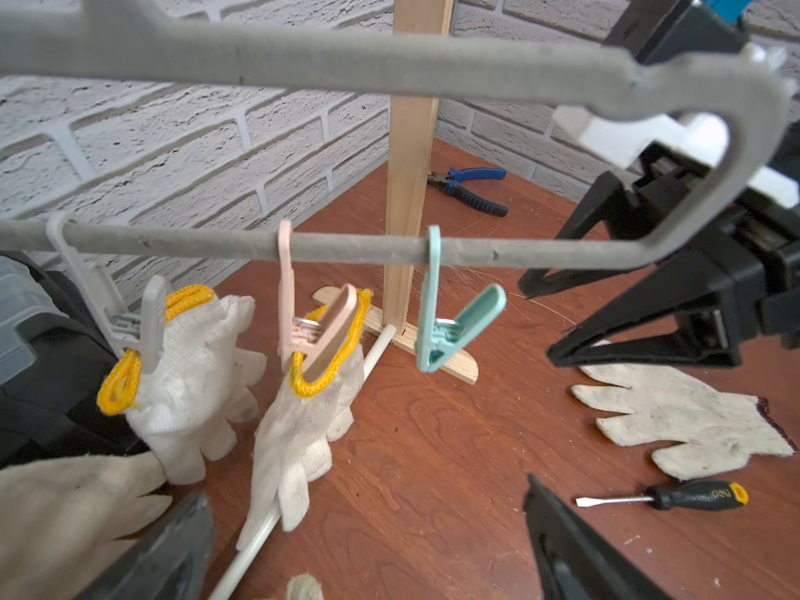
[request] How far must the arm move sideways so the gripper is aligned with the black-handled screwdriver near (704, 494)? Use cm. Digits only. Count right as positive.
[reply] 31.8
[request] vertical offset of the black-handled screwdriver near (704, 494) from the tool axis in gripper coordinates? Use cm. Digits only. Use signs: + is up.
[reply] -20.5
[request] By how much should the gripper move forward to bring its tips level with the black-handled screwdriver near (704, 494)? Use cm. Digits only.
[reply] 15.0
